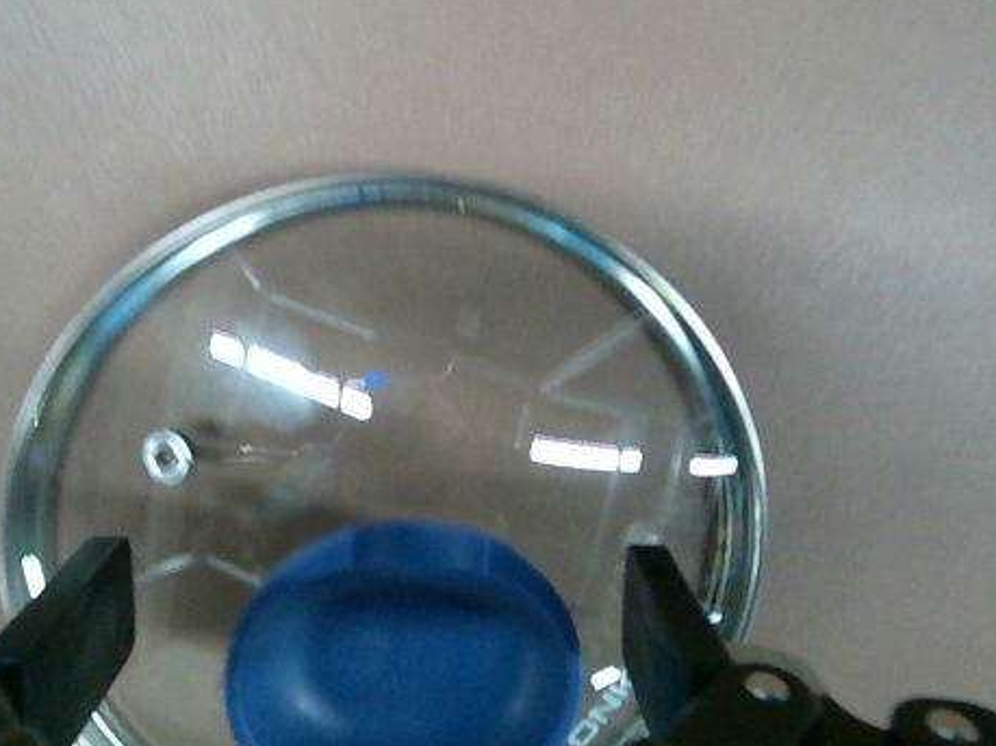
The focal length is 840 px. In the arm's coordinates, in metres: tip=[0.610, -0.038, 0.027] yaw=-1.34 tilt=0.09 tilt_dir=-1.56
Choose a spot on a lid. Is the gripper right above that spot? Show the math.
Lid: pixel (346, 352)
Going straight down, the gripper lands at: (379, 593)
Offset right in the image ≈ -0.005 m
Offset up in the image ≈ 0.042 m
Image right, in the arm's axes = (cos(yaw), sin(yaw)) = (cos(-1.34), sin(-1.34)) = (0.229, -0.973)
Image up, in the arm's axes = (-sin(yaw), cos(yaw)) = (0.973, 0.229)
Move = offset right · image right + offset up · image up = -0.005 · (0.229, -0.973) + 0.042 · (0.973, 0.229) = (0.040, 0.014) m
New position = tip + move = (0.610, -0.038) + (0.040, 0.014) = (0.650, -0.024) m
Length of the move = √(0.040² + 0.014²) = 0.042 m
Lined up (within 0.02 m)? 0.042 ≥ 0.02, so no
